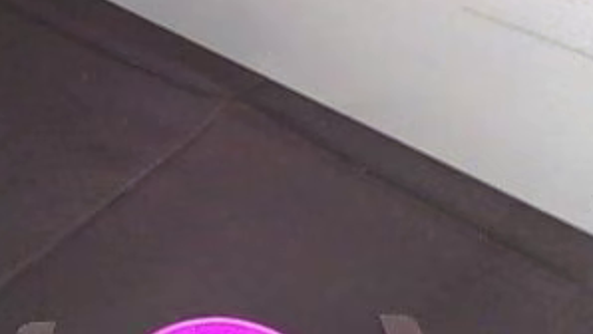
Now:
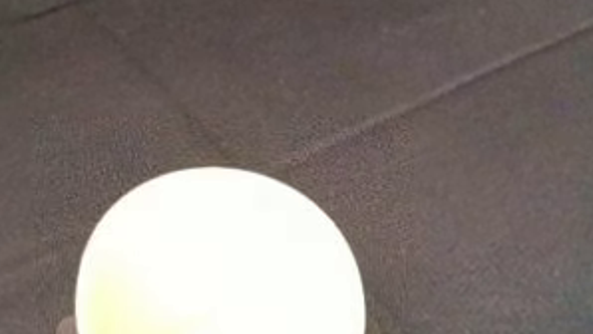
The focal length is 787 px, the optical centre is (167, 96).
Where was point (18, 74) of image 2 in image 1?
out of view
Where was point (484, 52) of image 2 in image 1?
out of view
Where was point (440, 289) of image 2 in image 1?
out of view
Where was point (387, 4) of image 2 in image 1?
out of view
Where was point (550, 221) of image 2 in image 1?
out of view
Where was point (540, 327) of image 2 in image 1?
out of view
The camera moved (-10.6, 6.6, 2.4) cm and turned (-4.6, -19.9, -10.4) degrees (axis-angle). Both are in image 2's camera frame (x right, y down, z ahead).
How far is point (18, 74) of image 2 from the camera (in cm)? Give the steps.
Same point in image 1: out of view, so can't triangulate
Estimated depth ≈ 34.7 cm
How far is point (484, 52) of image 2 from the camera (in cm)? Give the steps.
Same point in image 1: out of view, so can't triangulate
Estimated depth ≈ 34.3 cm
